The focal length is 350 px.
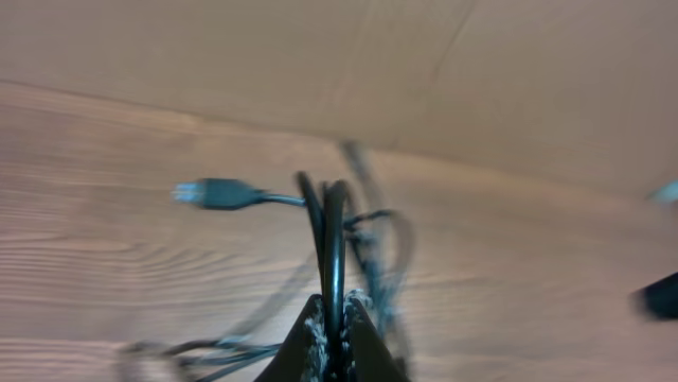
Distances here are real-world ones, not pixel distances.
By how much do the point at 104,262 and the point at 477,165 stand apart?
2.223 feet

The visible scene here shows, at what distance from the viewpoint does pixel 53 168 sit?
19.10 inches

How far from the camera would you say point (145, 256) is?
1.474 ft

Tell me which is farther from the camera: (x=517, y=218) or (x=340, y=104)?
(x=517, y=218)

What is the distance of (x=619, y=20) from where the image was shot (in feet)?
1.580

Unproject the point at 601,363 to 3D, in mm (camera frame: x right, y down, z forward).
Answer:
(412, 271, 537)

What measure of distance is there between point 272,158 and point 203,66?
17.9 cm

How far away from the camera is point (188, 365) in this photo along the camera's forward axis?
394mm

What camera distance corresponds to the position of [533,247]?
0.639 metres

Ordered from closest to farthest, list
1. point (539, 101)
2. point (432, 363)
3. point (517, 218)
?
point (432, 363) < point (539, 101) < point (517, 218)

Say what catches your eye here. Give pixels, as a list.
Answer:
- cords (334, 239)

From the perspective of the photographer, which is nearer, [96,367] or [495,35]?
[96,367]

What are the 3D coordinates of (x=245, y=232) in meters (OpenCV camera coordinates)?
(-0.139, 0.061, 0.506)

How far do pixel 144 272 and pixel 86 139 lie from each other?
245 mm

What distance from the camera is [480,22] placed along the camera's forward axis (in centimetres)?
48.4

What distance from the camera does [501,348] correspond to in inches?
20.00

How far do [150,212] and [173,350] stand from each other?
0.631ft

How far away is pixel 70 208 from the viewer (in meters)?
0.459
